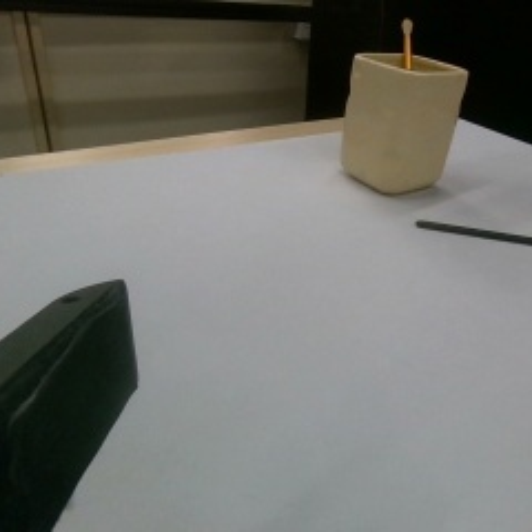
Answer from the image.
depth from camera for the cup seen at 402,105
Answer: The depth is 39.4 cm.
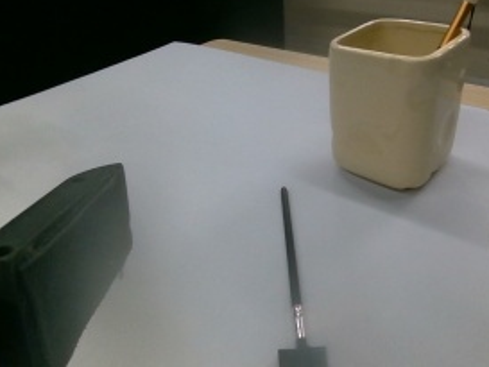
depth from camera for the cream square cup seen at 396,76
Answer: The depth is 24.9 cm.
